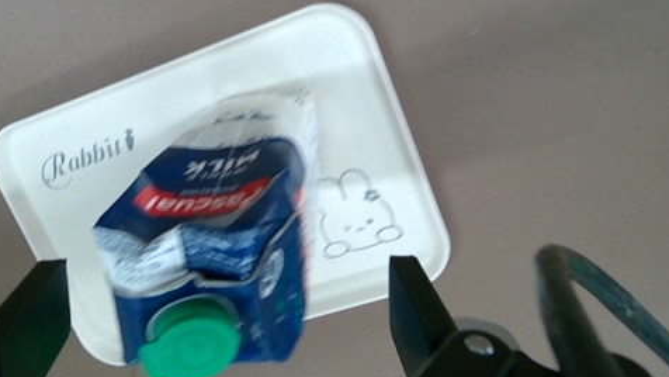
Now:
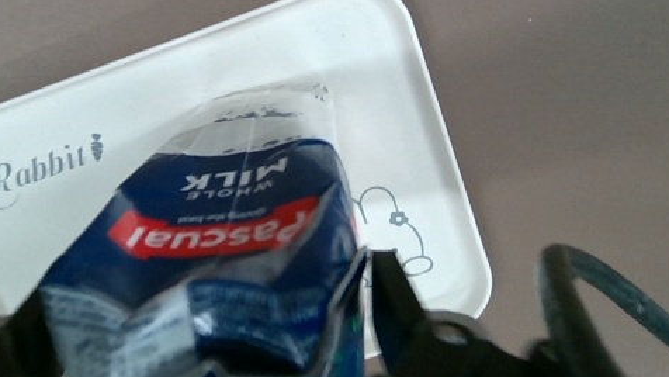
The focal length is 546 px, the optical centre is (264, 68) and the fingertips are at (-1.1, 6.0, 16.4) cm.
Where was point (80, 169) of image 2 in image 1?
[117, 157]
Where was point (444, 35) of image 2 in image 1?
[403, 46]
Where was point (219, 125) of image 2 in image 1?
[217, 125]
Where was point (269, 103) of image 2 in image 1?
[257, 106]
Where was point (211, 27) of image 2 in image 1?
[214, 45]
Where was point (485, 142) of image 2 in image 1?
[441, 134]
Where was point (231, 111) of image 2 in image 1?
[228, 113]
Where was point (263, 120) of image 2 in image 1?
[248, 122]
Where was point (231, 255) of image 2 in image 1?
[211, 214]
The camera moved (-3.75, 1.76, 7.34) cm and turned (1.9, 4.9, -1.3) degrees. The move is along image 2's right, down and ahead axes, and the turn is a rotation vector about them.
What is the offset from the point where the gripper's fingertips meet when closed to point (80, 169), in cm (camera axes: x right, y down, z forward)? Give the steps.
In image 1: (117, 157)
Lens distortion: small
With the camera's turn undone = (117, 157) rotated by (-1.9, -4.9, 1.3) degrees = (62, 174)
Parallax in x = 62 − 80 = -18 px
Pixels from centre = 62 − 264 = -202 px
Depth = (focal length × move right − pixels from centre × move ahead) / parallax = (546 × (-3.75) − (-202) × 7.34) / (-18) = (-2047.5 − (-1482.68)) / (-18) = -564.82 / (-18) = 31.4 cm
Right of the camera = (x − centre x) × depth / focal length = (80 − 264) × 31.4 / 546 = -10.6 cm
Down from the camera = (y − centre y) × depth / focal length = (169 − 68) × 31.4 / 546 = 5.8 cm
From the fingertips = (right, down, depth) − fingertips = (-10.6, 5.8, 31.4) − (-1.1, 6.0, 16.4) = (-9.5, -0.2, 15.0) cm
Between the fingers? no
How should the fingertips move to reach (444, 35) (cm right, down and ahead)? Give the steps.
In image 1: (403, 46)
Lens distortion: small
With the camera's turn undone = (403, 46) rotated by (-1.9, -4.9, 1.3) degrees = (354, 67)
Parallax in x = 354 − 444 = -90 px
Pixels from centre = 354 − 264 = 90 px
Depth = (focal length × move right − pixels from centre × move ahead) / parallax = (546 × (-3.75) − 90 × 7.34) / (-90) = (-2047.5 − 660.6) / (-90) = -2708.1 / (-90) = 30.1 cm
Right of the camera = (x − centre x) × depth / focal length = (444 − 264) × 30.1 / 546 = 9.9 cm
Down from the camera = (y − centre y) × depth / focal length = (35 − 68) × 30.1 / 546 = -1.8 cm
From the fingertips = (right, down, depth) − fingertips = (9.9, -1.8, 30.1) − (-1.1, 6.0, 16.4) = (11.0, -7.8, 13.7) cm
Between the fingers? no
